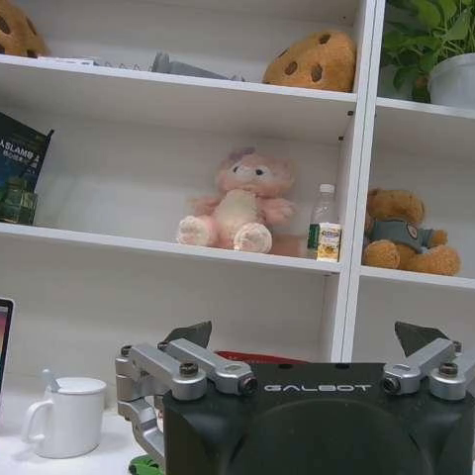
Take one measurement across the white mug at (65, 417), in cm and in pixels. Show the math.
Physical size ≈ 10.5 cm
Edges: (27, 413), (101, 421)
Size in the image = √((101 - 27)² + (421 - 413)²) = 74 px
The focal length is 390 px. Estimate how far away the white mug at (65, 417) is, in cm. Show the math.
Depth = focal length × physical size / size in the image = 390 × 10.5 / 74 = 55.3 cm
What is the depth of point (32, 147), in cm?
94.9
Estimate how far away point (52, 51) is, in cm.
101.5
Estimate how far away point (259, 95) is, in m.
0.786
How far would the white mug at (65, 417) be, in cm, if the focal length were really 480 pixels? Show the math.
Depth = focal length × physical size / size in the image = 480 × 10.5 / 74 = 68.1 cm
